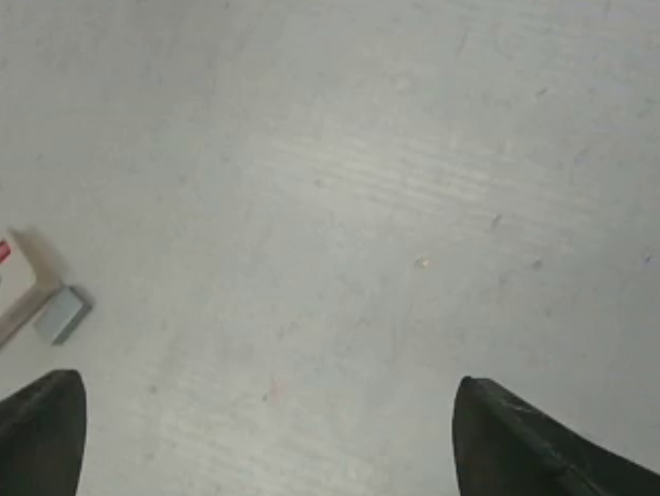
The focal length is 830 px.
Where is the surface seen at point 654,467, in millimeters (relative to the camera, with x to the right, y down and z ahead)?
(115, 78, 295)

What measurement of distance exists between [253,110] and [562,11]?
0.407ft

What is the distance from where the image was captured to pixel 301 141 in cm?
33.4

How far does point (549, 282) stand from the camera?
0.308 meters

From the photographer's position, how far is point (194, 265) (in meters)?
0.340

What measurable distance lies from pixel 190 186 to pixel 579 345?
166mm

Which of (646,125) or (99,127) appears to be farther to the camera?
(99,127)

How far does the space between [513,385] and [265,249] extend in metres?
0.110

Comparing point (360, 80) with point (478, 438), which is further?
point (360, 80)

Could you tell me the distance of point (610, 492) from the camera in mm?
89

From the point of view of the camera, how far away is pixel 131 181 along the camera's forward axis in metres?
0.350

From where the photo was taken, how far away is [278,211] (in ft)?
1.097

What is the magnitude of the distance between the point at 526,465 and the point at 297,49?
25.9 centimetres

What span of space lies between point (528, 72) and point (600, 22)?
31 mm

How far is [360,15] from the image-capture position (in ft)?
1.094

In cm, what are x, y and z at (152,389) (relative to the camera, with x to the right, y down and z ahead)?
(-7.4, 5.9, 34.0)

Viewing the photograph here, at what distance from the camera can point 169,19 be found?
35.2 cm

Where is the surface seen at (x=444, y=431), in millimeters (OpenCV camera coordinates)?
(43, 69, 312)

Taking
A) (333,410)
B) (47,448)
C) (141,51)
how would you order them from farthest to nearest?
(141,51) > (333,410) > (47,448)

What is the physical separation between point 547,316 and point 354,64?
0.403 ft

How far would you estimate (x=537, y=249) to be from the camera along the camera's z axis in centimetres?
31.0

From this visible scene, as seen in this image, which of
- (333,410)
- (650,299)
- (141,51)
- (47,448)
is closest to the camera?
(47,448)
